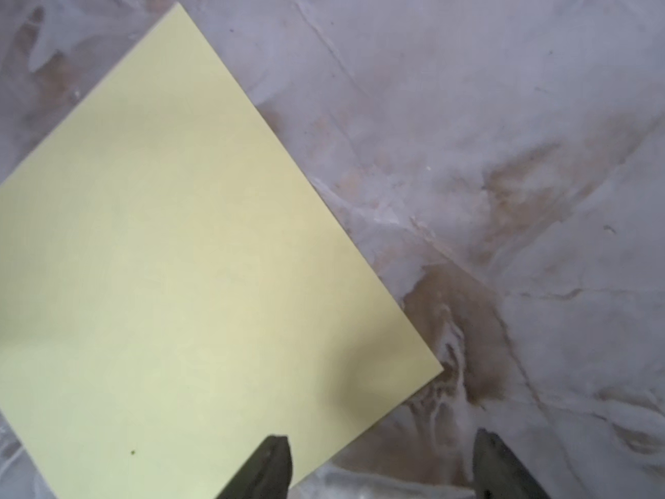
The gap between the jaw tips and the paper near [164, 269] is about 9.4 centimeters.
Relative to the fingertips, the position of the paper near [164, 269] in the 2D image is higher.
